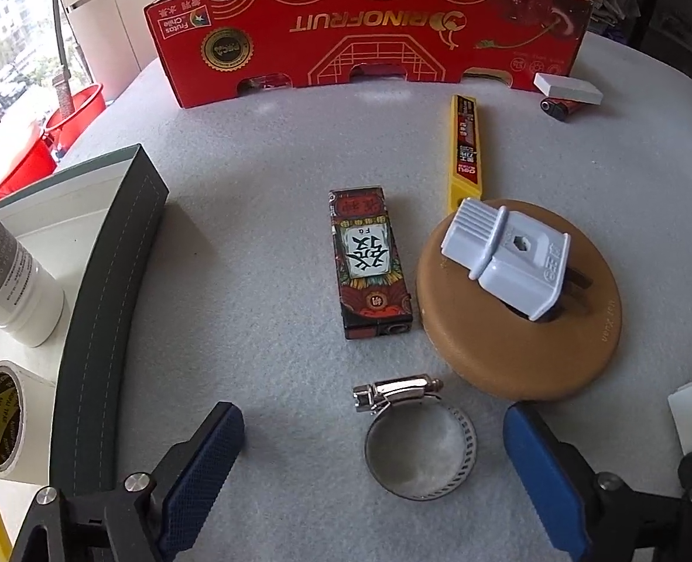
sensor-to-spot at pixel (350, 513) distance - 96 millimetres
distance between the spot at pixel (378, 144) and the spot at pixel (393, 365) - 120 millimetres
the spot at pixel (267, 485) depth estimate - 102 millimetres
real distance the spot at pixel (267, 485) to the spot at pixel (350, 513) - 28 millimetres
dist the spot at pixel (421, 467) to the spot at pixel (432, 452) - 6 millimetres
